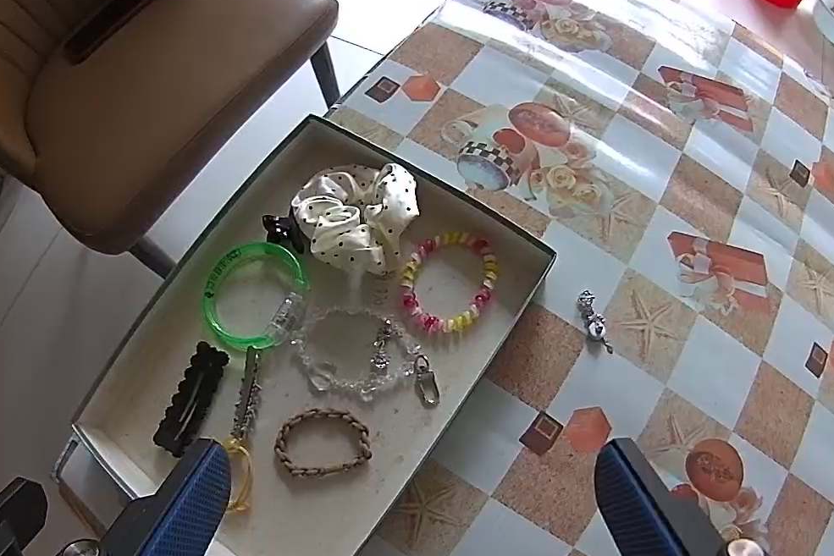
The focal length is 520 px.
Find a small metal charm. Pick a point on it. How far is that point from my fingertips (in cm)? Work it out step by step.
Where the fingertips would meet: at (414, 451), depth ≈ 12.9 cm
Small metal charm: at (595, 327), depth ≈ 34.8 cm
Ahead = object depth - fingertip depth = 34.8 - 12.9 = 21.9 cm
Right of the fingertips ≈ 12.8 cm
Down from the fingertips ≈ -2.2 cm
Total distance = √(ahead² + right² + down²) = √(21.9² + 12.8² + (-2.2)²) = 25.5 cm
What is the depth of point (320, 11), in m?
0.638
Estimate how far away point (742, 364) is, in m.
0.339
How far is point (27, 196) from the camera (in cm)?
110.0
